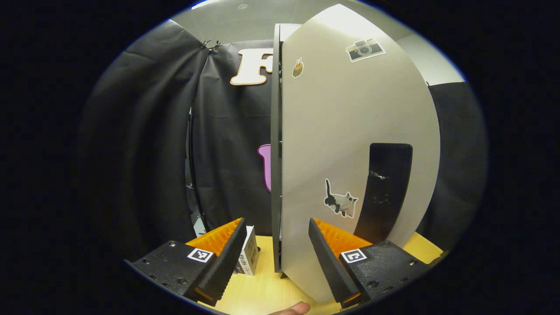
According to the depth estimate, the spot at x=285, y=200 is 0.272 meters from the camera.
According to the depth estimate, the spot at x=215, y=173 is 0.628 meters from the camera.
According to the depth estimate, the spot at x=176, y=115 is 0.479 meters from the camera.
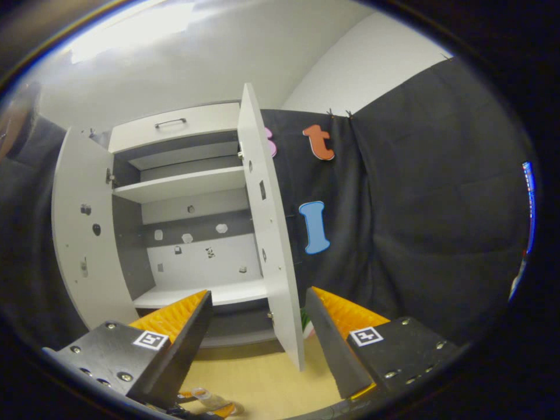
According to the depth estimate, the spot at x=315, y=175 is 1.058 meters from the camera.
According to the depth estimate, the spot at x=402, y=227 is 0.936 meters from the camera.
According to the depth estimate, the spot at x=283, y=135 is 1.029 meters from the camera.
